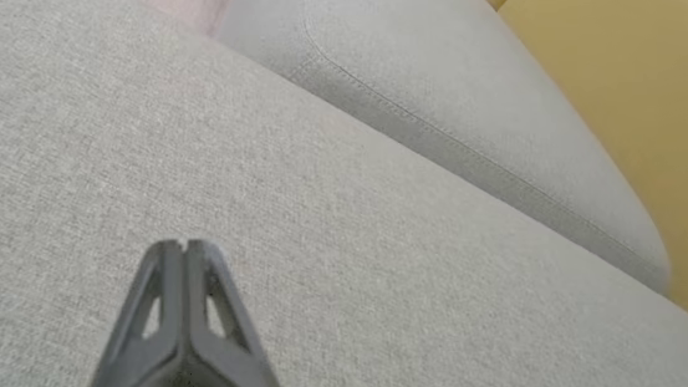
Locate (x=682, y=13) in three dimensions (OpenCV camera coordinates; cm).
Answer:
(53.1, -29.0, 114.3)

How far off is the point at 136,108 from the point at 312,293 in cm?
10.6

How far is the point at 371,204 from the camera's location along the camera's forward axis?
312mm

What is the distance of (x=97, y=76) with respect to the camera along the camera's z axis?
0.247 metres

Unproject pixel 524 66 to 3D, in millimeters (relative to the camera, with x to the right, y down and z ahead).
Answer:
(272, -199, 1063)

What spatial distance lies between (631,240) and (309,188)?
0.602m

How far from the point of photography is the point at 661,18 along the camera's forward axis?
1177mm

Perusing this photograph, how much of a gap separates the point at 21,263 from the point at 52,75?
0.337ft

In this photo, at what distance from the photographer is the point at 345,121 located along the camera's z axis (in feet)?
1.326

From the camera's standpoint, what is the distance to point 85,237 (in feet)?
0.581

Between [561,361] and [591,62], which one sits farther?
[591,62]

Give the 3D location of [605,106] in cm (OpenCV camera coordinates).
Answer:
(42.2, -14.4, 115.7)

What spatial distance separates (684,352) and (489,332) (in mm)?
214

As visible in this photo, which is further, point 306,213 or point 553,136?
point 553,136

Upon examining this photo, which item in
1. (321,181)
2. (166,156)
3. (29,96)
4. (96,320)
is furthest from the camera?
(321,181)

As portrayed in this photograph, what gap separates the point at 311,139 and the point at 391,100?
326 mm

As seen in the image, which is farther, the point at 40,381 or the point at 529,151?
the point at 529,151

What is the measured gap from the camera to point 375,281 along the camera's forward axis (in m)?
0.260

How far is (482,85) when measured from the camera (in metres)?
0.773

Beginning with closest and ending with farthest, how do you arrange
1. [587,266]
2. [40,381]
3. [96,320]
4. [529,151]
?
[40,381], [96,320], [587,266], [529,151]

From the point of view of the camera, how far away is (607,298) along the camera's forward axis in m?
0.423

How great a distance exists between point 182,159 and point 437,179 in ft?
0.716

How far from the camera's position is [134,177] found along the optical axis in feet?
0.697
